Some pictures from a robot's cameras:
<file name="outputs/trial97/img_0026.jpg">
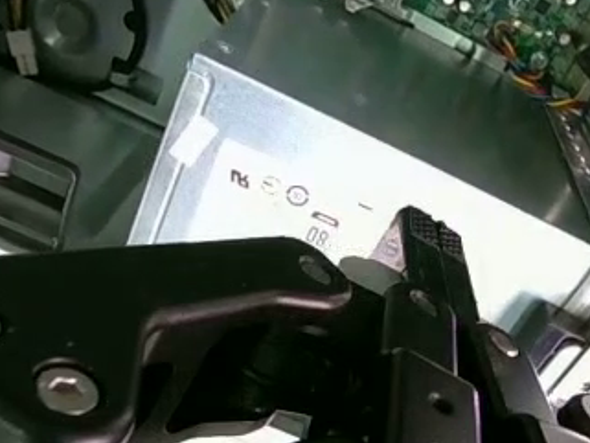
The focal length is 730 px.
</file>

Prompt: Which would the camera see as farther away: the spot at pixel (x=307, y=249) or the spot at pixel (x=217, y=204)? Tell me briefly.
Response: the spot at pixel (x=217, y=204)

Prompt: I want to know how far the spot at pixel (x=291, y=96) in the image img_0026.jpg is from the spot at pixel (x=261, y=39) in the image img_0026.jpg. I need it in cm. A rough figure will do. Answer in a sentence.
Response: It comes to 4 cm.

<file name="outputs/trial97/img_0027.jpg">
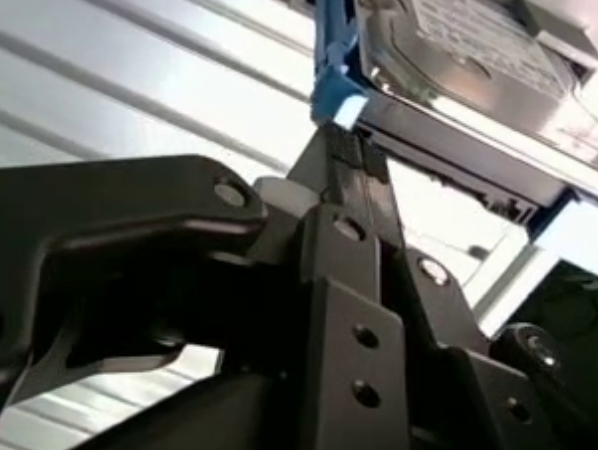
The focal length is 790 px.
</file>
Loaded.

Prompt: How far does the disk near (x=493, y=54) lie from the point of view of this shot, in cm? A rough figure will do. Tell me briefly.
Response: Depth: 26 cm.

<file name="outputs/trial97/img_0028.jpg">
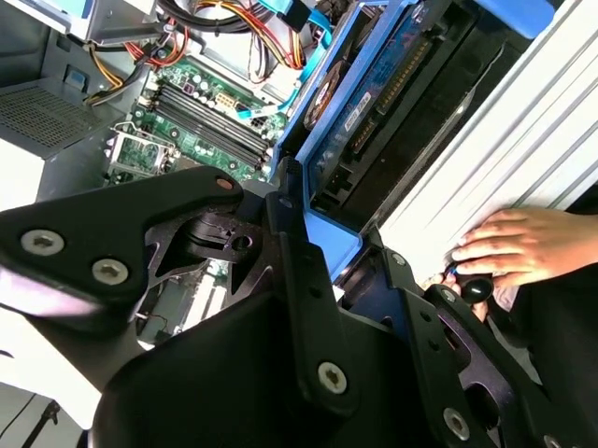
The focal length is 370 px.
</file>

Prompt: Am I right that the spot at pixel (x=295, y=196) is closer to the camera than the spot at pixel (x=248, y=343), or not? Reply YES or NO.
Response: NO.

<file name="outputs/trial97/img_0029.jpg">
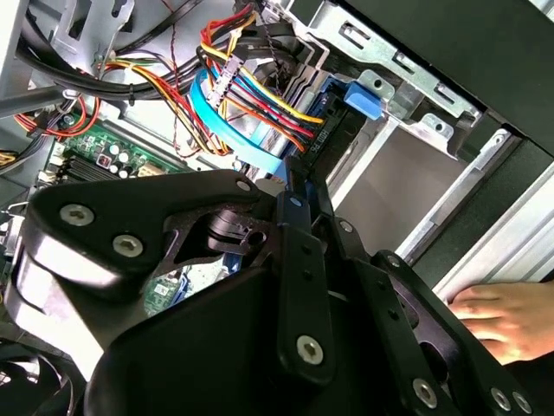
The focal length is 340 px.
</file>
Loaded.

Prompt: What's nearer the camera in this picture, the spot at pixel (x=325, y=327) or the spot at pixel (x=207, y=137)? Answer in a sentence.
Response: The spot at pixel (x=325, y=327) is closer to the camera.

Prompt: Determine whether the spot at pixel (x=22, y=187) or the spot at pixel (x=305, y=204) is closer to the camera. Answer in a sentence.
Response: It's the spot at pixel (x=305, y=204).

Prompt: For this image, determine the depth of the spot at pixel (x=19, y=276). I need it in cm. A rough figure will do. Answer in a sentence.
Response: That's 7 cm.

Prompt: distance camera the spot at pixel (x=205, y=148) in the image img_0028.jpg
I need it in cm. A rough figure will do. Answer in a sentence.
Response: I'd say 43 cm.

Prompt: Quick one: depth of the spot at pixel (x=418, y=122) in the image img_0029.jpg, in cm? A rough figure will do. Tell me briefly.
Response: Around 16 cm.

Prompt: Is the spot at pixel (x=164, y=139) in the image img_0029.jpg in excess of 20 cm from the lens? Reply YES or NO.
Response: YES.

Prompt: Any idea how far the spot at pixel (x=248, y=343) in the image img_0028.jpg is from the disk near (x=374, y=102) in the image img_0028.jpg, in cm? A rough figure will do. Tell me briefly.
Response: Close to 9 cm.

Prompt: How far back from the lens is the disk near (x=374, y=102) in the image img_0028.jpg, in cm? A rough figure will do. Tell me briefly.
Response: Close to 12 cm.

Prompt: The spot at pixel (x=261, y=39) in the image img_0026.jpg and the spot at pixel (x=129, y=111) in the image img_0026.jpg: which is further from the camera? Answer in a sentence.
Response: The spot at pixel (x=129, y=111) in the image img_0026.jpg is farther.

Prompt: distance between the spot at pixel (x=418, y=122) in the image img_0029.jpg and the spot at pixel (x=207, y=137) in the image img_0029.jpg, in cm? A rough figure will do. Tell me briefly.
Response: Roughly 14 cm.

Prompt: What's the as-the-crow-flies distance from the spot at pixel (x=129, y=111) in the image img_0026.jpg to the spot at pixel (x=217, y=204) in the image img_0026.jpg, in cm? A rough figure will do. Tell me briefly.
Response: Somewhere around 17 cm.

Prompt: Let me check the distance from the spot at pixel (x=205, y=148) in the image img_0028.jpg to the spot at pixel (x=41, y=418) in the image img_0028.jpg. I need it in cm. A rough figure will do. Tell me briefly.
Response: About 119 cm, straight-line.

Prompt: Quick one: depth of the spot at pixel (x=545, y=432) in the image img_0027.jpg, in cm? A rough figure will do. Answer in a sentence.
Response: I'd estimate 9 cm.

